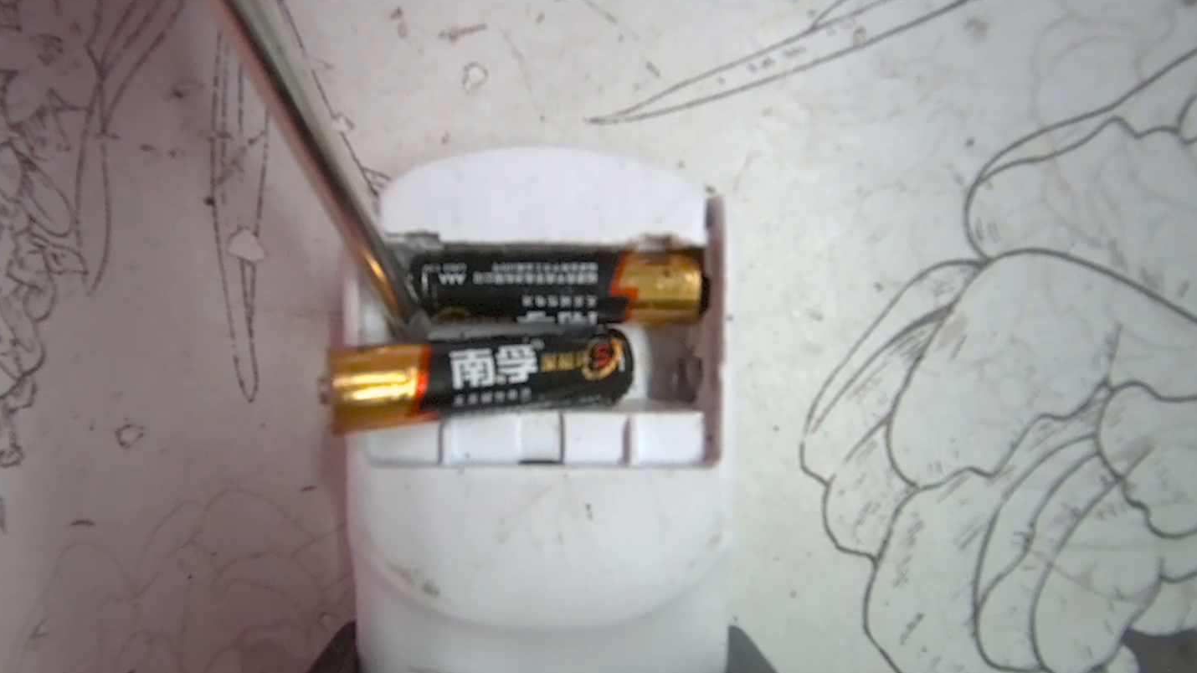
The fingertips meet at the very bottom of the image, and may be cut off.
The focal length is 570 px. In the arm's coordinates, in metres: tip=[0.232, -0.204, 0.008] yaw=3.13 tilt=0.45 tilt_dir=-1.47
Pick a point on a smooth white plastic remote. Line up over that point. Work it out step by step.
Smooth white plastic remote: pixel (535, 530)
Where the gripper would land: (535, 665)
Gap right in the image ≈ 0.001 m
Gap up in the image ≈ 0.027 m
Image right, in the arm's axes = (cos(yaw), sin(yaw)) = (cos(3.13), sin(3.13)) = (-1.000, 0.012)
Image up, in the arm's axes = (-sin(yaw), cos(yaw)) = (-0.012, -1.000)
Move = gap right × image right + gap up × image up = 0.001 × (-1.000, 0.012) + 0.027 × (-0.012, -1.000) = (-0.001, -0.027) m
Target = tip + move = (0.232, -0.204) + (-0.001, -0.027) = (0.231, -0.231) m
Length of the move = √((-0.001)² + (-0.027)²) = 0.027 m
Lined up already (within 0.02 m)? 0.027 ≥ 0.02, so no
